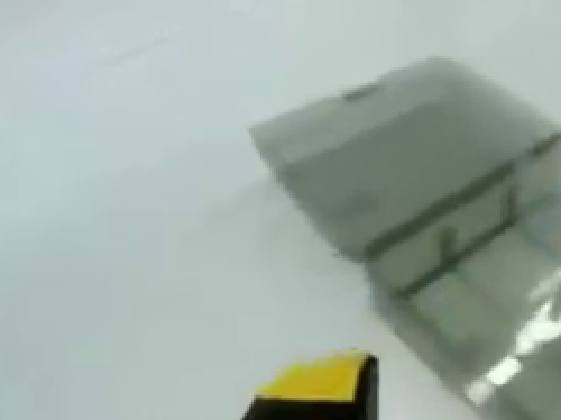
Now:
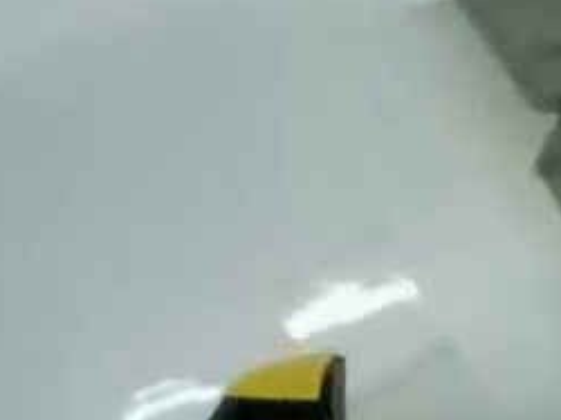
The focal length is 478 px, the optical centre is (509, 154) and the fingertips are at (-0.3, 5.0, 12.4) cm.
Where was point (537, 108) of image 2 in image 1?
[354, 263]
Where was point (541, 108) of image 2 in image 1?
[356, 262]
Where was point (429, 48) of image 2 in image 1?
[255, 230]
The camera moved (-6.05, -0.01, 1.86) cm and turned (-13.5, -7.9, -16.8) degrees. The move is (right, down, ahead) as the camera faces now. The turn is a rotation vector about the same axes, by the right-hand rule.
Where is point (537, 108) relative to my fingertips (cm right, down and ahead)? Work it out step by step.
In image 1: (354, 263)
Lens distortion: too large to triangulate
Depth by eye ≈ 20.6 cm
Right of the camera = (x - centre x) · depth / focal length = (537 - 509) · 20.6 / 478 = 1.2 cm
Down from the camera = (y - centre y) · depth / focal length = (108 - 154) · 20.6 / 478 = -2.0 cm
Offset = (right, down, depth) - fingertips = (1.2, -2.0, 20.6) - (-0.3, 5.0, 12.4) = (1.5, -7.0, 8.2) cm
Would the fingertips close on that exact spot? no
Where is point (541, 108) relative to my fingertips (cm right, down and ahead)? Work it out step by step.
In image 1: (356, 262)
Lens distortion: too large to triangulate
Depth by eye ≈ 20.5 cm
Right of the camera = (x - centre x) · depth / focal length = (541 - 509) · 20.5 / 478 = 1.4 cm
Down from the camera = (y - centre y) · depth / focal length = (108 - 154) · 20.5 / 478 = -2.0 cm
Offset = (right, down, depth) - fingertips = (1.4, -2.0, 20.5) - (-0.3, 5.0, 12.4) = (1.7, -7.0, 8.1) cm
Would the fingertips close on that exact spot? no
